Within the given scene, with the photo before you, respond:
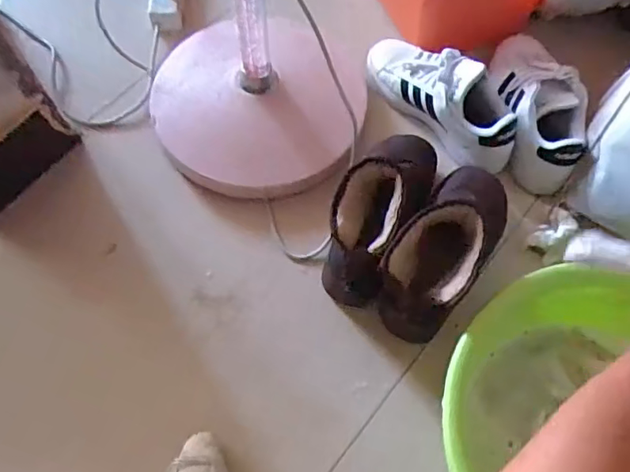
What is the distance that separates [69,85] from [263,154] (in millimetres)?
361

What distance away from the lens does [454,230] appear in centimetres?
72.0

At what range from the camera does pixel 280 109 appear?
32.95 inches

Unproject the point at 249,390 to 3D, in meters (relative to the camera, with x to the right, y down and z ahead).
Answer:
(-0.082, 0.194, 0.688)

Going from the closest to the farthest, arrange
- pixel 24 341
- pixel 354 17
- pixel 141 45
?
1. pixel 24 341
2. pixel 141 45
3. pixel 354 17

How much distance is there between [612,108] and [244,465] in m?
0.668

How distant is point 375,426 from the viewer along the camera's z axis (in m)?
0.684

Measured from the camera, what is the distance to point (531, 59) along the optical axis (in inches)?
32.35

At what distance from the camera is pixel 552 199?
80.6 centimetres

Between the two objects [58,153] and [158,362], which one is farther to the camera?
[158,362]

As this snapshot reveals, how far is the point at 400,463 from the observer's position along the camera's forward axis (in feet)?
2.206

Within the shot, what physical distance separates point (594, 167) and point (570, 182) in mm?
45

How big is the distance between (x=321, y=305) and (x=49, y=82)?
0.564m

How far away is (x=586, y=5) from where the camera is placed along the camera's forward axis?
0.841 m

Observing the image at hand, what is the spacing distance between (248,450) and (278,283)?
0.701 ft

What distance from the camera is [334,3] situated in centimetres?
100.5

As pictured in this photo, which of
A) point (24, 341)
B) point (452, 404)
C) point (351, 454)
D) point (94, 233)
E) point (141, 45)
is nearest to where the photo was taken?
point (452, 404)

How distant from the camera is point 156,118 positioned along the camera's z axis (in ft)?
2.748

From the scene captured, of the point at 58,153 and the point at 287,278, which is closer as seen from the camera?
the point at 287,278

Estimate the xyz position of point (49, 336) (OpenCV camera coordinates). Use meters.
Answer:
(-0.381, 0.144, 0.784)

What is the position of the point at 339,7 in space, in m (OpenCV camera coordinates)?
(0.046, -0.423, 1.012)

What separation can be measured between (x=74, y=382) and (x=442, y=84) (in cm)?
69.7

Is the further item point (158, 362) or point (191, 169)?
point (158, 362)
